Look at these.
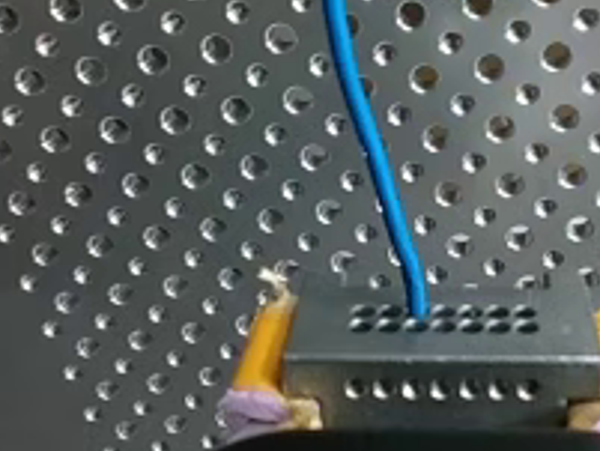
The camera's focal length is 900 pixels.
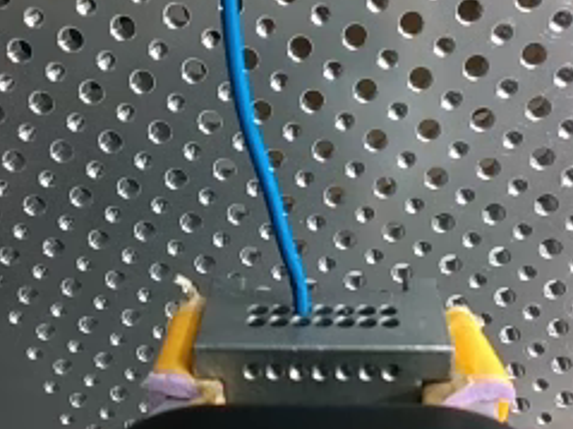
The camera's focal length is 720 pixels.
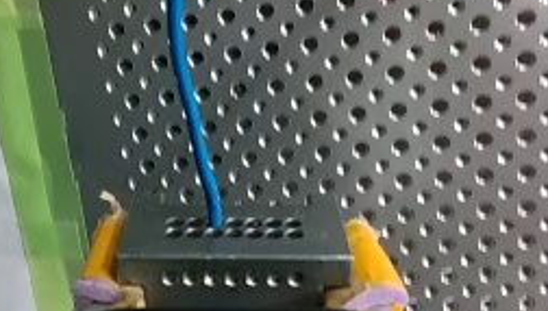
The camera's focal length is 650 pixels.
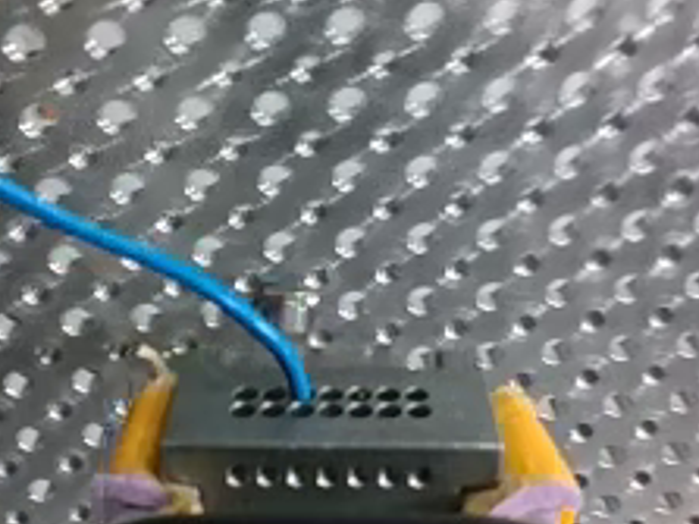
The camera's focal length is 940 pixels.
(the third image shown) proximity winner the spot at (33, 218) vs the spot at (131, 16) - The spot at (131, 16)
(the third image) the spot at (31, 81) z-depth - 35.8 centimetres
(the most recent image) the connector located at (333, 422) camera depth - 13.9 centimetres
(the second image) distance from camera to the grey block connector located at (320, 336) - 13.2 centimetres
